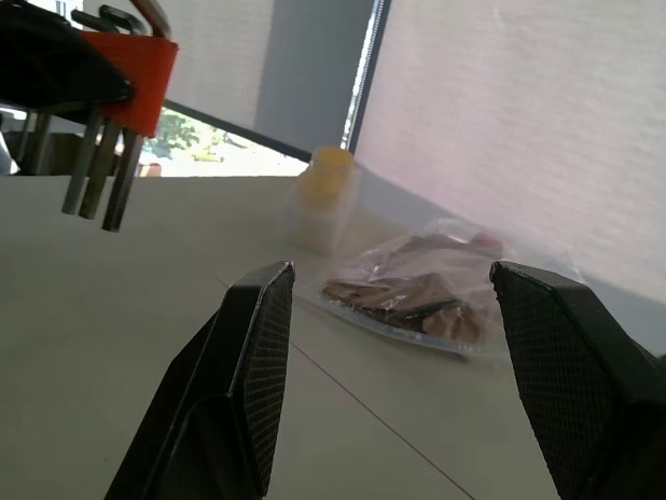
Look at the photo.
camera range to point (565, 463):
6.9 cm
camera range to point (335, 339):
37.2 cm
camera range to point (413, 253):
45.7 cm
